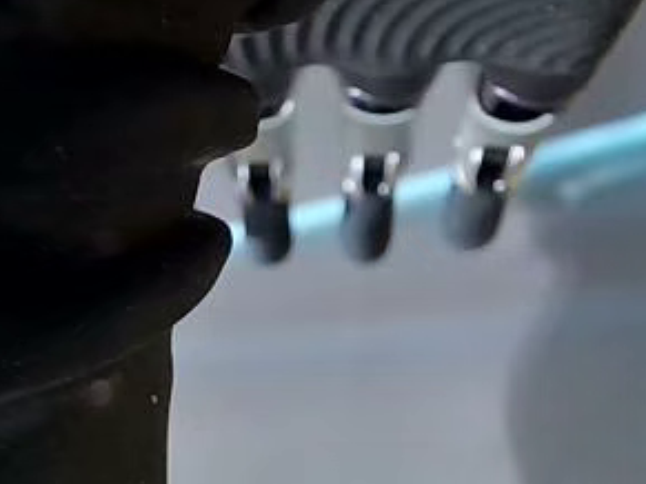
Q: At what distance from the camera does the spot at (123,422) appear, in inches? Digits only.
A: 2.8
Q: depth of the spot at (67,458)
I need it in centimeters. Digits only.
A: 6.8
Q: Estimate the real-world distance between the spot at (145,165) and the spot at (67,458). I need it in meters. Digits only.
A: 0.033
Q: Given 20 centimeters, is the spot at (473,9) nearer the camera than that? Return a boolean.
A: true
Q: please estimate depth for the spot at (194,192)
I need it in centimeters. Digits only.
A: 7.5
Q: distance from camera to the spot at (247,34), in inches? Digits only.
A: 3.2
